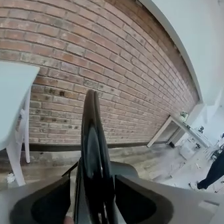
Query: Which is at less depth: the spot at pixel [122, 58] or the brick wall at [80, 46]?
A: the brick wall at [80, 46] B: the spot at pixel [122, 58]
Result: A
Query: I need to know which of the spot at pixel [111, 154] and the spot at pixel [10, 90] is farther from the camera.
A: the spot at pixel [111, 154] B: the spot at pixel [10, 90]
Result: A
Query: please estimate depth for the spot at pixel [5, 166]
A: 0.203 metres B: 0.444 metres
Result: B
